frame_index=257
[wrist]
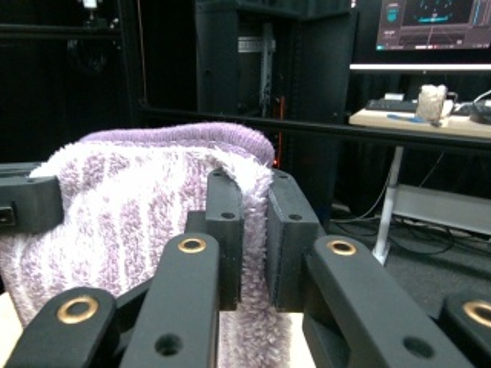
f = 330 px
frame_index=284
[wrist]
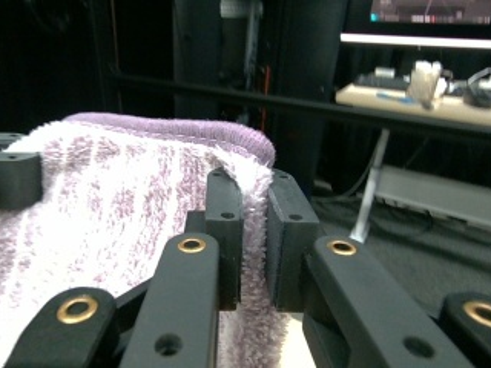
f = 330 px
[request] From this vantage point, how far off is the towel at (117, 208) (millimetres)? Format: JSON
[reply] {"estimate_mm": 133}
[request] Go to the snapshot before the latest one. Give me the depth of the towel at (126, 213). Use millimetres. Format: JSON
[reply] {"estimate_mm": 141}
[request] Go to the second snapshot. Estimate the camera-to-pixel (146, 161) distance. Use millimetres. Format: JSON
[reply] {"estimate_mm": 129}
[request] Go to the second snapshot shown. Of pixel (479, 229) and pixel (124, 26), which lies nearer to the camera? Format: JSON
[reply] {"estimate": "pixel (124, 26)"}
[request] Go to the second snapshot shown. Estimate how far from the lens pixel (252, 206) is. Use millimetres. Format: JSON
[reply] {"estimate_mm": 94}
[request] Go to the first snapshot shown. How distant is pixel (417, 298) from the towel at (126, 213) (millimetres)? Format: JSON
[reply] {"estimate_mm": 1556}
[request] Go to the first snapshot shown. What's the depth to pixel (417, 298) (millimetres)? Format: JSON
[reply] {"estimate_mm": 1421}
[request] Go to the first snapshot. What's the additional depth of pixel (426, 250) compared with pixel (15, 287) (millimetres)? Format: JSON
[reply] {"estimate_mm": 1601}
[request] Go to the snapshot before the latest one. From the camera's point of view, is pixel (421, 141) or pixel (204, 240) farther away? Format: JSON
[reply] {"estimate": "pixel (421, 141)"}
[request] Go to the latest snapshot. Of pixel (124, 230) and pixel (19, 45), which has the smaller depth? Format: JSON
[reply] {"estimate": "pixel (124, 230)"}
